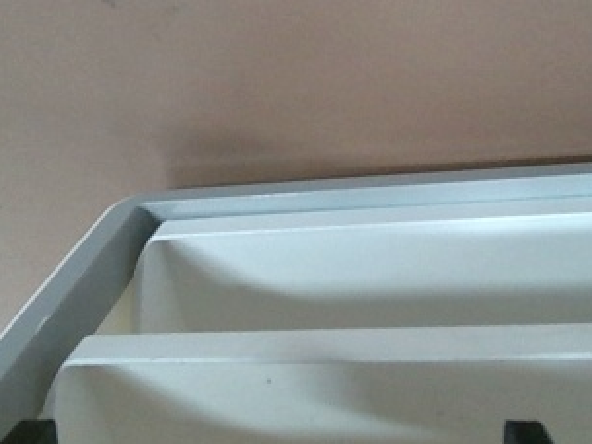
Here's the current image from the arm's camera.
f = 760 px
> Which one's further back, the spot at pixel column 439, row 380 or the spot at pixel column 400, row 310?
the spot at pixel column 400, row 310
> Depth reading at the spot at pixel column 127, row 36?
267 mm
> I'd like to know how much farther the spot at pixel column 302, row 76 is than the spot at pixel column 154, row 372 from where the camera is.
49 mm
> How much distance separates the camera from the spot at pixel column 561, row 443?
190 mm
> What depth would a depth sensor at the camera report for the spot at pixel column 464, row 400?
192 mm
